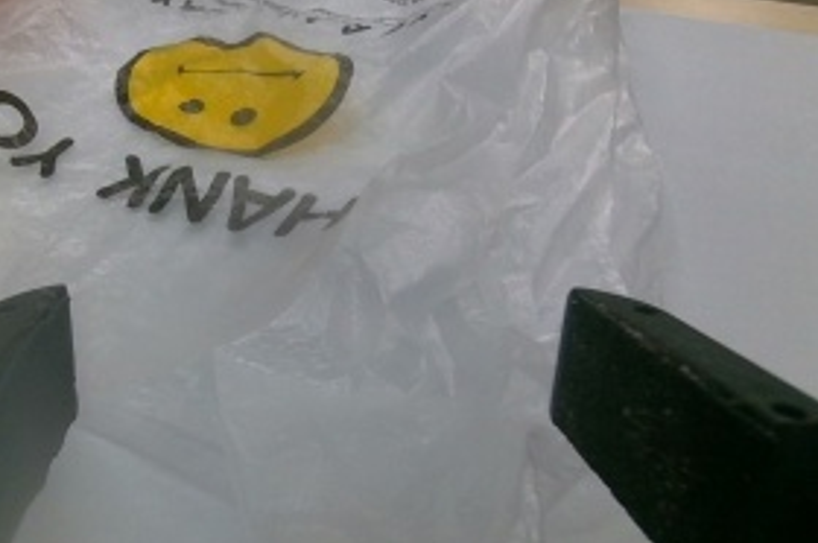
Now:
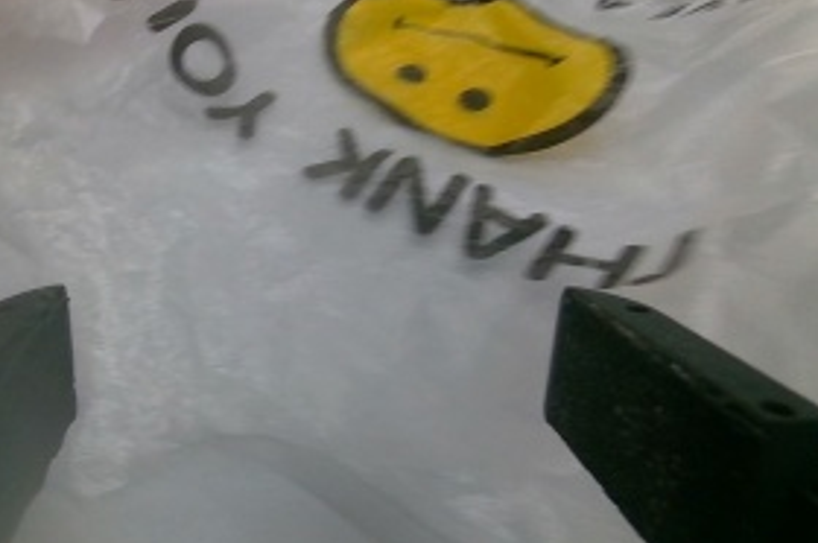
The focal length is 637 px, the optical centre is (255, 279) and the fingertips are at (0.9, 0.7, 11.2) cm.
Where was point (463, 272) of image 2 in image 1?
[230, 244]
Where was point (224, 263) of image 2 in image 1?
[26, 273]
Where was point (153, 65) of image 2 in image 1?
out of view
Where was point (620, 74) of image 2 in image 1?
[345, 75]
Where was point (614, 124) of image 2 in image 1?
[345, 113]
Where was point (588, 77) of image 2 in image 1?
[321, 81]
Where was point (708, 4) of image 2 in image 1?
[420, 17]
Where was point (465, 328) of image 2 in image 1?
[238, 286]
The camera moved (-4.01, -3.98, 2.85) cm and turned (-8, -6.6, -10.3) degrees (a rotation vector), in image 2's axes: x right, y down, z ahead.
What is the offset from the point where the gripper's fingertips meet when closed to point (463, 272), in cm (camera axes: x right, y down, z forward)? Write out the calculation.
Same point in image 1: (230, 244)
Lens distortion: small
Without the rotation = (230, 244) rotated by (8, 6.6, 10.3) degrees = (318, 156)
Shift in x = 318 - 463 = -145 px
Pixels from centre = 318 - 255 = 63 px
Depth = (focal length * move right - pixels from centre * move ahead) / shift = (637 * (-4.01) - 63 * 2.85) / (-145) = (-2554.37 - 179.55) / (-145) = -2733.92 / (-145) = 18.9 cm
Right of the camera = (x - centre x) * depth / focal length = (463 - 255) * 18.9 / 637 = 6.2 cm
Down from the camera = (y - centre y) * depth / focal length = (272 - 279) * 18.9 / 637 = -0.2 cm
From the fingertips = (right, down, depth) - fingertips = (6.2, -0.2, 18.9) - (0.9, 0.7, 11.2) = (5.3, -0.9, 7.7) cm
Between the fingers? no
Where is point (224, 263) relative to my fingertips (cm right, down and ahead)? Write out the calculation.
Same point in image 1: (26, 273)
Lens distortion: small
Without the rotation = (26, 273) rotated by (8, 6.6, 10.3) degrees = (115, 152)
Shift in y = 152 - 263 = -111 px
Pixels from centre = 152 - 279 = -127 px
Depth = (focal length * move down - pixels from centre * move ahead) / shift = (637 * (-3.98) - (-127) * 2.85) / (-111) = (-2535.26 - (-361.95)) / (-111) = -2173.31 / (-111) = 19.6 cm
Right of the camera = (x - centre x) * depth / focal length = (224 - 255) * 19.6 / 637 = -1.0 cm
Down from the camera = (y - centre y) * depth / focal length = (263 - 279) * 19.6 / 637 = -0.5 cm
From the fingertips = (right, down, depth) - fingertips = (-1.0, -0.5, 19.6) - (0.9, 0.7, 11.2) = (-1.9, -1.2, 8.4) cm
Between the fingers? no
